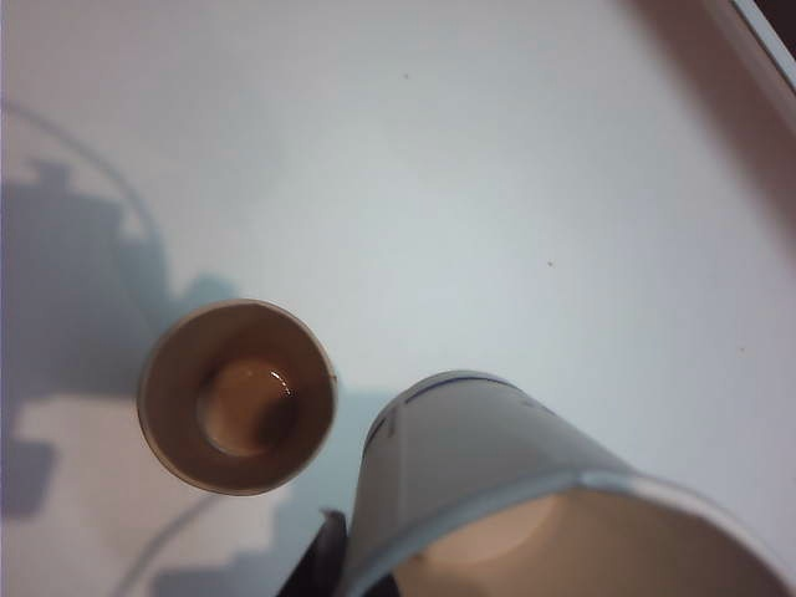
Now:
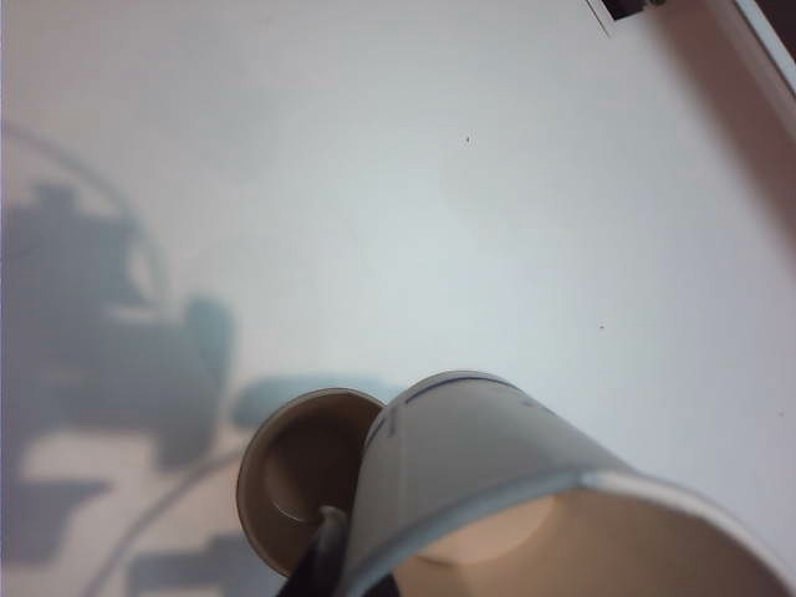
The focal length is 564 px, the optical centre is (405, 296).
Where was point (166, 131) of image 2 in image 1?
[87, 73]
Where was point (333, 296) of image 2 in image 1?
[265, 234]
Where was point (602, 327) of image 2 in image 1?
[547, 261]
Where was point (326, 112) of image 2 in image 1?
[254, 52]
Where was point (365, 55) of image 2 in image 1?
out of view
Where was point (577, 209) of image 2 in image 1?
[519, 144]
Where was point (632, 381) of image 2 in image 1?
[579, 313]
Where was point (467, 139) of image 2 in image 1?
[402, 77]
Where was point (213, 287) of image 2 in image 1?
[137, 226]
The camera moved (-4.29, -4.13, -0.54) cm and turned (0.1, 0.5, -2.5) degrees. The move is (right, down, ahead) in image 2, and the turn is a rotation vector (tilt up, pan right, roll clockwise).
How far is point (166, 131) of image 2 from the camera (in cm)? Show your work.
Same point in image 1: (87, 73)
Lens distortion: small
Without the rotation = (87, 73) rotated by (-0.1, -0.5, 2.5) degrees = (91, 59)
Parallax in x = 91 − 166 = -75 px
Pixels from centre = 91 − 405 = -314 px
Depth = (focal length × move right − pixels from centre × move ahead) ÷ parallax = (564 × (-4.29) − (-314) × (-0.54)) ÷ (-75) = (-2419.56 − 169.56) ÷ (-75) = -2589.12 ÷ (-75) = 34.5 cm
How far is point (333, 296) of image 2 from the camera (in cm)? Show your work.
Same point in image 1: (265, 234)
Lens distortion: small
Without the rotation = (265, 234) rotated by (-0.1, -0.5, 2.5) degrees = (263, 229)
Parallax in x = 263 − 333 = -70 px
Pixels from centre = 263 − 405 = -142 px
Depth = (focal length × move right − pixels from centre × move ahead) ÷ parallax = (564 × (-4.29) − (-142) × (-0.54)) ÷ (-70) = (-2419.56 − 76.68) ÷ (-70) = -2496.24 ÷ (-70) = 35.7 cm
